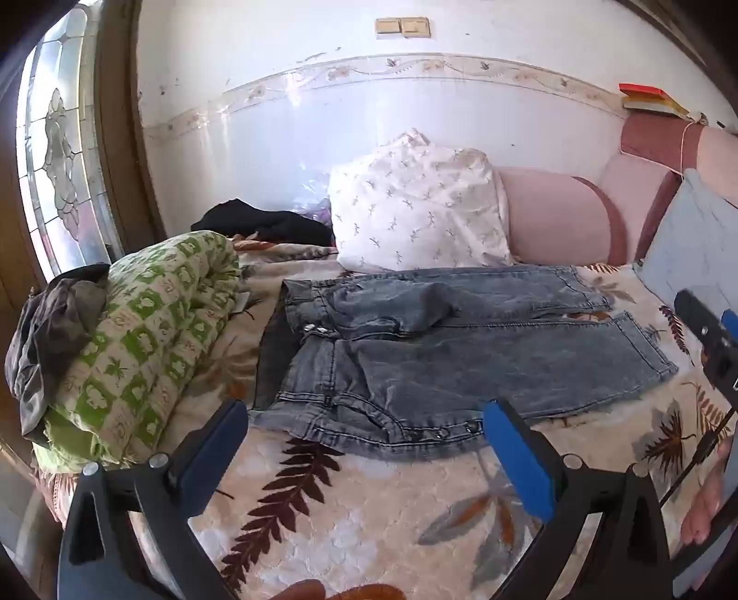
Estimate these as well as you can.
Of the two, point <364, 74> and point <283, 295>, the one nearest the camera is point <283, 295>.
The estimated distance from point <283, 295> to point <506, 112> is 86.6 cm.
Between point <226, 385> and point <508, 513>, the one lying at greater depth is point <226, 385>.
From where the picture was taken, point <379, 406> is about 28.9 cm away.
